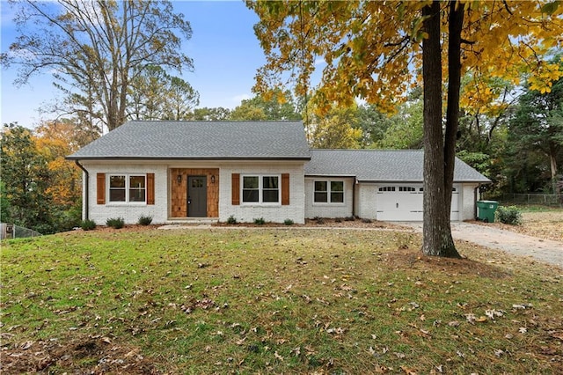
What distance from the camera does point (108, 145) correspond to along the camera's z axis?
540 inches

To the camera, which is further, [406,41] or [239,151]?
[239,151]

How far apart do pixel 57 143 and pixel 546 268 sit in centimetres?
3012

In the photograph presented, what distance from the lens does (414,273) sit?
17.1ft

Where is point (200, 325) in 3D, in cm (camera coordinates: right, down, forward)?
(-97, 164, 342)

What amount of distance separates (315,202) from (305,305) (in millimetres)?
11721

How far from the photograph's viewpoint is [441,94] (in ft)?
19.5

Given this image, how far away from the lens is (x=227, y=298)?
4.20 metres

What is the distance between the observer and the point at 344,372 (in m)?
2.59

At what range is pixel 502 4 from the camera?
5270 mm

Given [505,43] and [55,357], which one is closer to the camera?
[55,357]

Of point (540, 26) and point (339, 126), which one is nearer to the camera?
point (540, 26)

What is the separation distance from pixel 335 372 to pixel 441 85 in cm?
576

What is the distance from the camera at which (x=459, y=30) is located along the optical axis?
5770mm

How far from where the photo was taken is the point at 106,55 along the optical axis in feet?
68.2

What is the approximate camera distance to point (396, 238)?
31.8 feet

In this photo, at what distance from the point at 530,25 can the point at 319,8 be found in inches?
145

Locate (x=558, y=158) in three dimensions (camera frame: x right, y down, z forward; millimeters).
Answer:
(27916, -2885, 28922)

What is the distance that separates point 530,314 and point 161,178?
13.2 m

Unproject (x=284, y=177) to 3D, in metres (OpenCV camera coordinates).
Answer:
(0.14, -0.47, 13.43)

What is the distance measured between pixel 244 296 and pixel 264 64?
5101 mm

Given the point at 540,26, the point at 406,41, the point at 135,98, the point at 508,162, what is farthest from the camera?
the point at 508,162

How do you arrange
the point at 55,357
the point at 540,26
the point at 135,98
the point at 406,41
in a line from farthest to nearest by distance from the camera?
1. the point at 135,98
2. the point at 406,41
3. the point at 540,26
4. the point at 55,357
